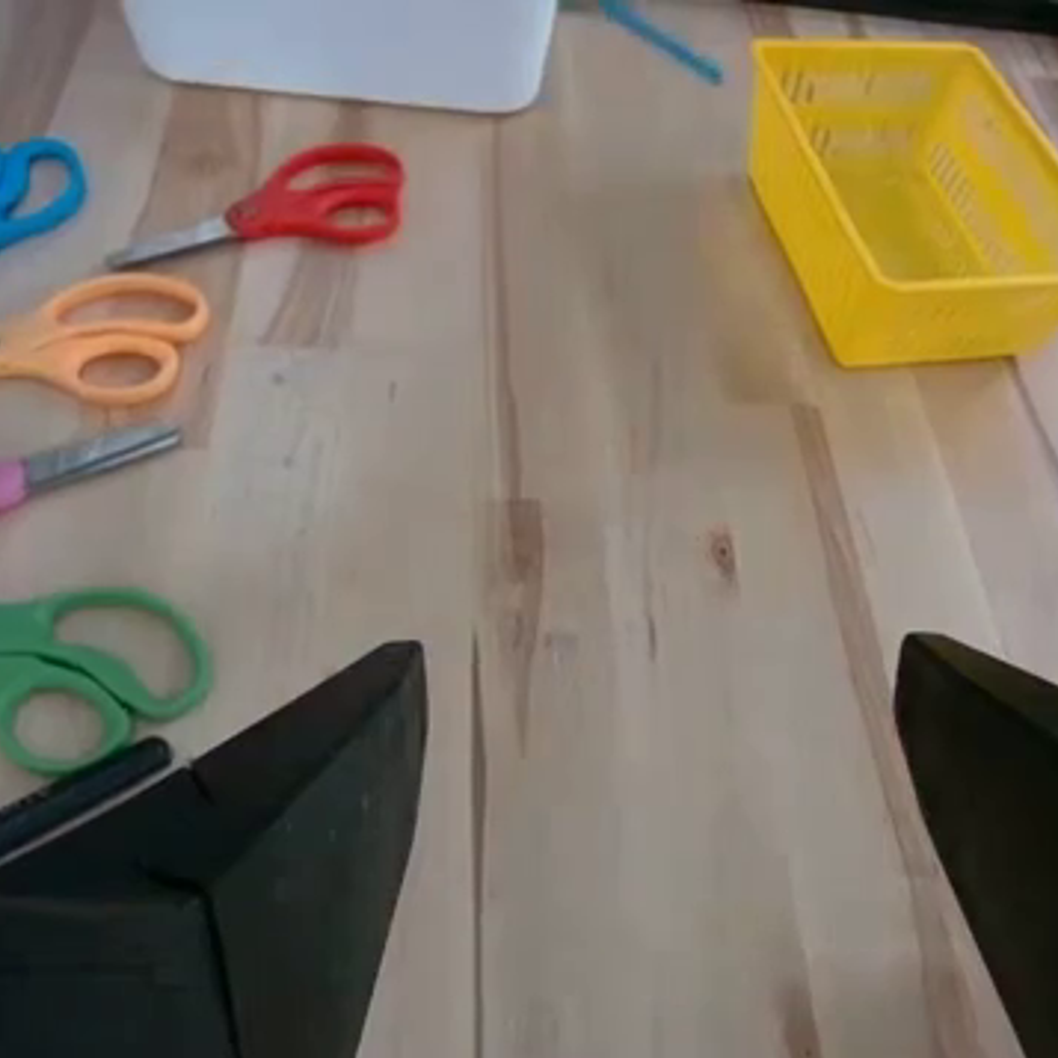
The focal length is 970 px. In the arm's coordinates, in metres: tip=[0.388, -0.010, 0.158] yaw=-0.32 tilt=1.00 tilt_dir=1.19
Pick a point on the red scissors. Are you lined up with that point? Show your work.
Red scissors: at (339, 208)
Spot straight below the gripper: (570, 991)
Offset right in the image ≈ -0.101 m
Offset up in the image ≈ 0.285 m
Image right, in the arm's axes = (cos(yaw), sin(yaw)) = (cos(-0.32), sin(-0.32)) = (0.949, -0.315)
Image up, in the arm's axes = (-sin(yaw), cos(yaw)) = (0.315, 0.949)
Move = offset right * image right + offset up * image up = -0.101 * (0.949, -0.315) + 0.285 * (0.315, 0.949) = (-0.006, 0.302) m
New position = tip + move = (0.388, -0.010) + (-0.006, 0.302) = (0.382, 0.292) m
Length of the move = sqrt((-0.006)^2 + 0.302^2) = 0.302 m
Lined up (within 0.02 m)? 0.302 >= 0.02, so no
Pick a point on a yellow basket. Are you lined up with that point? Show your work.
Yellow basket: at (949, 238)
Spot straight below the gripper: (570, 991)
Offset right in the image ≈ 0.166 m
Offset up in the image ≈ 0.313 m
Image right, in the arm's axes = (cos(yaw), sin(yaw)) = (cos(-0.32), sin(-0.32)) = (0.949, -0.315)
Image up, in the arm's axes = (-sin(yaw), cos(yaw)) = (0.315, 0.949)
Move = offset right * image right + offset up * image up = 0.166 * (0.949, -0.315) + 0.313 * (0.315, 0.949) = (0.256, 0.245) m
New position = tip + move = (0.388, -0.010) + (0.256, 0.245) = (0.644, 0.235) m
Length of the move = sqrt(0.256^2 + 0.245^2) = 0.354 m
Lined up (within 0.02 m)? 0.354 >= 0.02, so no
